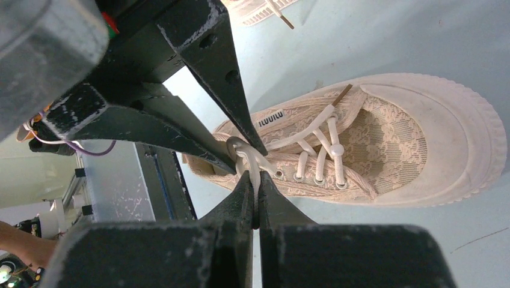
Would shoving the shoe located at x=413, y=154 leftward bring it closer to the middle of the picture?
Yes.
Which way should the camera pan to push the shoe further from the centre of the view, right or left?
Left.
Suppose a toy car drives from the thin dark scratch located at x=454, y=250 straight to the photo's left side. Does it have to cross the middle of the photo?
Yes.
